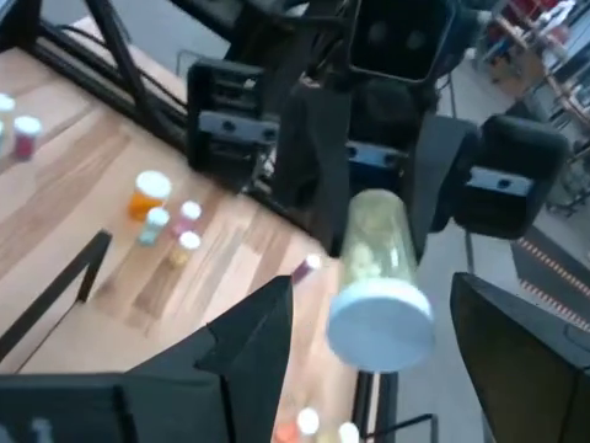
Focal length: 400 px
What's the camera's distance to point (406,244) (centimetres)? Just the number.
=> 12.5
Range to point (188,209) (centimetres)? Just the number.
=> 58.6
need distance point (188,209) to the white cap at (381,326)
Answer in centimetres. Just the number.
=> 51.8
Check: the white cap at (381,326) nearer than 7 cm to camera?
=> no
